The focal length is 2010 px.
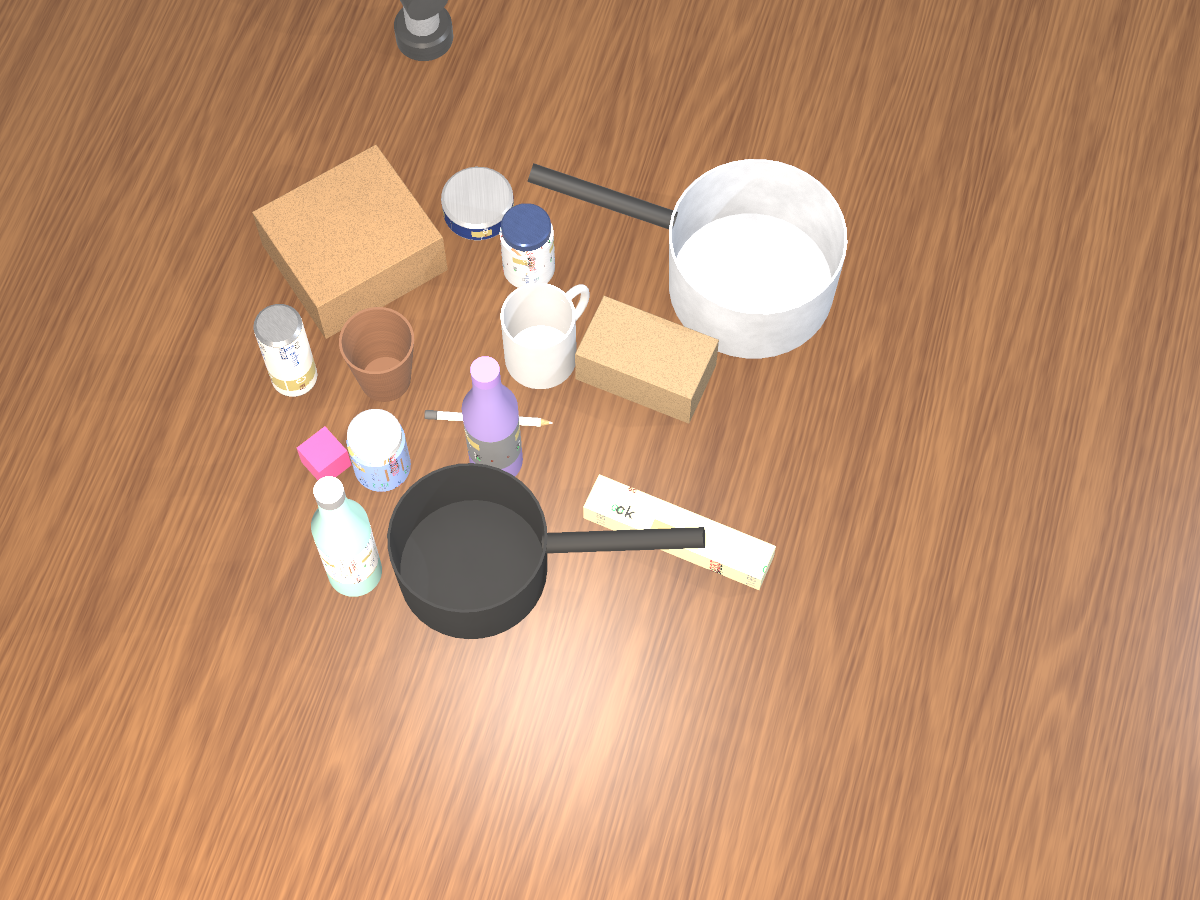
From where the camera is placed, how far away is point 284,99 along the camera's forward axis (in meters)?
2.467

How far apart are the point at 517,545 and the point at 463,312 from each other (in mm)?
300

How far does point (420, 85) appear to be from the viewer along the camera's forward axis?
2.474 meters

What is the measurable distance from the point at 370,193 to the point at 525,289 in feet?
0.746

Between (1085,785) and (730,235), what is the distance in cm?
75.2

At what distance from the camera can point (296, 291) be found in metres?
2.337

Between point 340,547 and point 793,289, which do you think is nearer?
point 340,547

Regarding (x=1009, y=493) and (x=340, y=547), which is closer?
(x=340, y=547)

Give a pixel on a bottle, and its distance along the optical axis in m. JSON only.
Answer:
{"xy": [344, 540], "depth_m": 2.068}

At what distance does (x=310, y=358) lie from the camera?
2.259 m

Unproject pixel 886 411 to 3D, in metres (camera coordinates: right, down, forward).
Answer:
(0.327, -0.044, 2.294)

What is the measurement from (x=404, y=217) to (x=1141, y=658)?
0.956 m

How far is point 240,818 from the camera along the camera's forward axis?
6.911 feet

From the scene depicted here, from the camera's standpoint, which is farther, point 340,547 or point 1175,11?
point 1175,11

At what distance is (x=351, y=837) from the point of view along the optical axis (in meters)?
2.098

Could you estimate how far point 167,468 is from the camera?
226.8 centimetres

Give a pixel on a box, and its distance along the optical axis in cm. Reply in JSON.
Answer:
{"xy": [657, 513], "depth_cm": 220.7}

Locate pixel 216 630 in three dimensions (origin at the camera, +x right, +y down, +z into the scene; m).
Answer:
(-0.417, 0.196, 2.190)

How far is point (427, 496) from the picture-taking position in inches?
86.58
